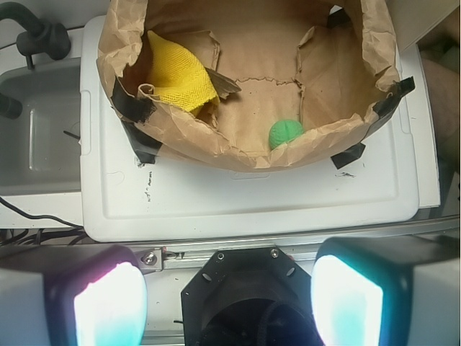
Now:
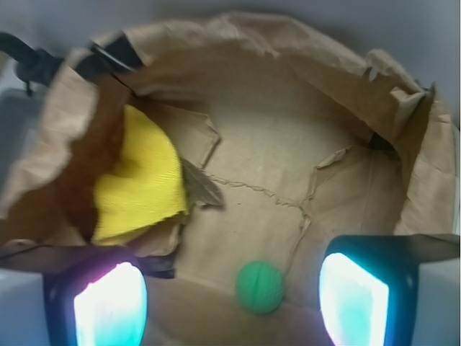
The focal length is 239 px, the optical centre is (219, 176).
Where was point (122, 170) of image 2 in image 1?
[158, 83]
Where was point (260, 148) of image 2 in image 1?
[253, 50]
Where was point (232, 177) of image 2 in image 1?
[239, 75]
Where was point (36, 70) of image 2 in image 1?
[42, 36]
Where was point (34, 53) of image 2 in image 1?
[40, 21]
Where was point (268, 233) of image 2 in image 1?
[278, 107]
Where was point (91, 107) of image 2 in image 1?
[147, 12]
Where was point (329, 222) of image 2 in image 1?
[317, 85]
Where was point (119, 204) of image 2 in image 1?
[173, 95]
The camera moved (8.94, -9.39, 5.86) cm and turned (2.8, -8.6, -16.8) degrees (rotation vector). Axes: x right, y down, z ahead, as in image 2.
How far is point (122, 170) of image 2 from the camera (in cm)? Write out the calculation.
In image 1: (158, 83)
Lens distortion: small
Corrected for the turn = (158, 83) rotated by (-2.8, 8.6, 16.8) degrees = (222, 90)
Disparity in x = 222 − 122 = 100 px
Pixels from centre = 222 − 219 = 3 px
Depth = (focal length × move right − pixels from centre × move ahead) / disparity = (239 × 8.94 − 3 × 5.86) / 100 = (2136.66 − 17.58) / 100 = 2119.08 / 100 = 21.2 cm
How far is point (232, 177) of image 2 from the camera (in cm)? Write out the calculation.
In image 1: (239, 75)
Lens distortion: small
Corrected for the turn = (239, 75) rotated by (-2.8, 8.6, 16.8) degrees = (302, 101)
Disparity in y = 101 − 177 = -76 px
Pixels from centre = 101 − 176 = -75 px
Depth = (focal length × move down − pixels from centre × move ahead) / disparity = (239 × (-9.39) − (-75) × 5.86) / (-76) = (-2244.21 − (-439.5)) / (-76) = -1804.71 / (-76) = 23.7 cm
